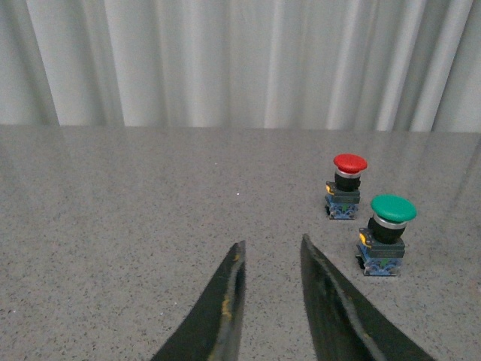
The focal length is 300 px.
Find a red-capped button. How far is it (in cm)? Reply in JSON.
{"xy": [349, 163], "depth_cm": 34.0}
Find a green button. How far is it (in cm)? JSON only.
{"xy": [394, 208], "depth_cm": 26.1}
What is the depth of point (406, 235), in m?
0.347
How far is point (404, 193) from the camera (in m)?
0.430
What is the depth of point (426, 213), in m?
0.388
